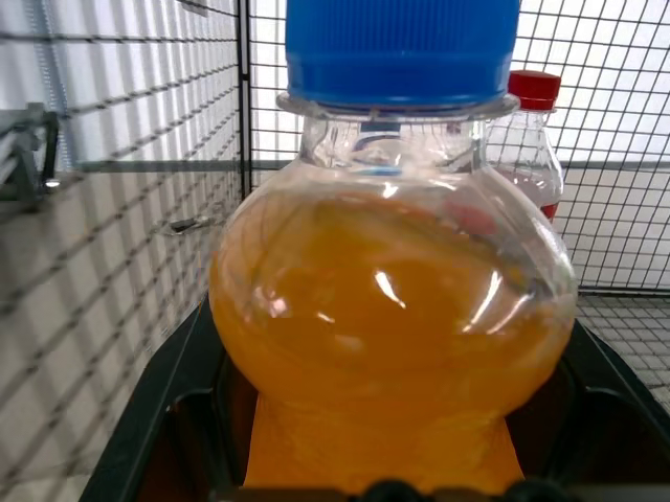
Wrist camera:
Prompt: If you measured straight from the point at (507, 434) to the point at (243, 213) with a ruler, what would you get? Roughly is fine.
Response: 63 mm.

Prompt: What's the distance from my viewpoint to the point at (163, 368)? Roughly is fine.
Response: 65 mm.

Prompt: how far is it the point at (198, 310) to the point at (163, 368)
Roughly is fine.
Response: 14 mm.

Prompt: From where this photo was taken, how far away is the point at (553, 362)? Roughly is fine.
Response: 64 mm.

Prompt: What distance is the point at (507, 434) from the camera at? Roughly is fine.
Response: 76 mm.

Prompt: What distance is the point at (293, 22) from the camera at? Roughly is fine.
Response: 62 mm.

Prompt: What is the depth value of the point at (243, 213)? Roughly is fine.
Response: 72 mm.

